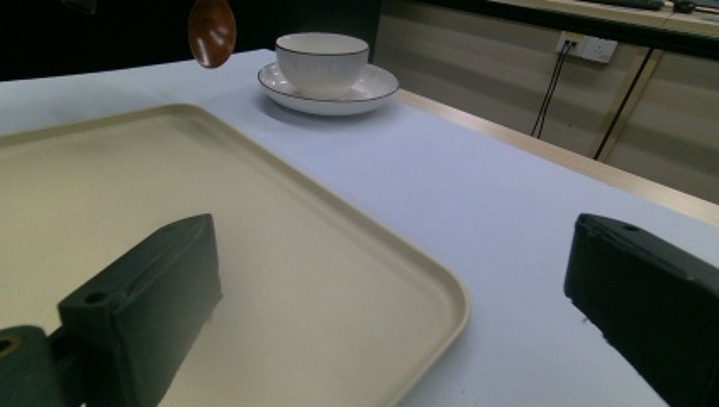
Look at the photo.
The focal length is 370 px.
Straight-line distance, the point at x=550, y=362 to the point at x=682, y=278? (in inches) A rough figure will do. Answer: 6
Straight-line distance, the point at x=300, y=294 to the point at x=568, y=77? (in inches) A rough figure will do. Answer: 56
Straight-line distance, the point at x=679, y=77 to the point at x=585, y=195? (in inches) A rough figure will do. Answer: 46
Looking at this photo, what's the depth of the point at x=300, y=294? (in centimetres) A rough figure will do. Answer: 22
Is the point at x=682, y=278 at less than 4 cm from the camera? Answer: No.
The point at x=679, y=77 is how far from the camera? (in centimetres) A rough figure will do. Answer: 113
